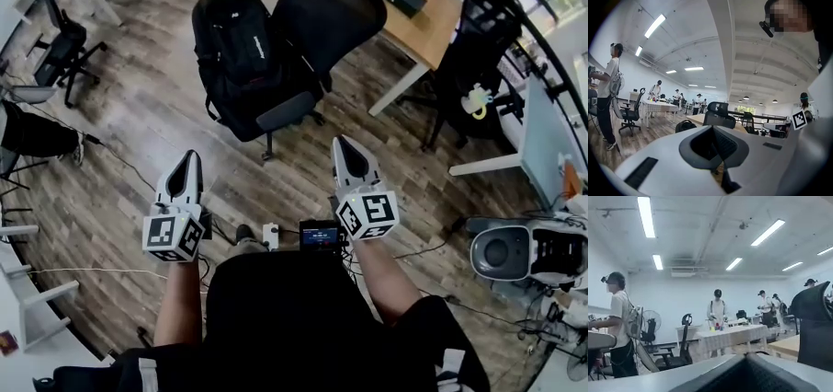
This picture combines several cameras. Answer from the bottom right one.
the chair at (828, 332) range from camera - 0.5 metres
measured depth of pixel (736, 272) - 6.4 metres
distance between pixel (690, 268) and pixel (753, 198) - 3.7 metres
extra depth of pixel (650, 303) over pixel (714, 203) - 2.9 metres
